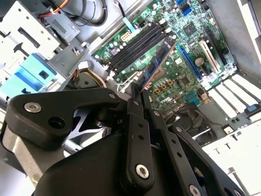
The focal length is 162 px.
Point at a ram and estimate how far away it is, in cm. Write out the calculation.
Position in the image: (157, 63)
Edge pixels: (139, 88), (170, 40)
Apparent span = √((170 − 139)² + (88 − 40)²) = 57 px
Real span ≈ 5.1 cm
Depth = focal length × real span / apparent span = 162 × 5.1 / 57 = 14.5 cm
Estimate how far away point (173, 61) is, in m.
0.368
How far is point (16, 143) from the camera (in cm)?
6.8
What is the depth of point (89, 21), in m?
0.325
